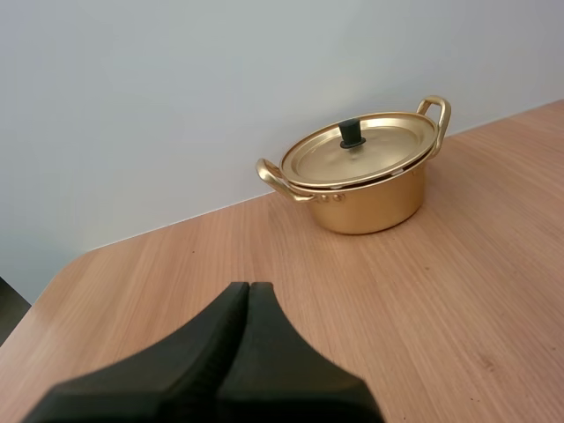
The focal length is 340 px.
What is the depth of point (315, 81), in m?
0.44
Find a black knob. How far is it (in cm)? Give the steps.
Pixel: (349, 128)
Opposite edges: (346, 120), (354, 146)
Apparent span = sqrt((354 - 346)**2 + (146 - 120)**2) = 27 px
True span ~ 2.8 cm
Depth = focal length * true span / apparent span = 340 * 2.8 / 27 = 35.3 cm
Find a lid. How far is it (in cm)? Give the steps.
Pixel: (363, 149)
Opposite edges: (281, 169), (436, 131)
Apparent span = sqrt((436 - 281)**2 + (169 - 131)**2) = 160 px
True span ~ 16.3 cm
Depth = focal length * true span / apparent span = 340 * 16.3 / 160 = 34.6 cm
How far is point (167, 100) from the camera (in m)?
0.42
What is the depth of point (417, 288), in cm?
27.9
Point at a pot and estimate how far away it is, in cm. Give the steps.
Pixel: (357, 171)
Opposite edges: (348, 120), (379, 229)
Apparent span = sqrt((379 - 348)**2 + (229 - 120)**2) = 113 px
True span ~ 11.8 cm
Depth = focal length * true span / apparent span = 340 * 11.8 / 113 = 35.5 cm
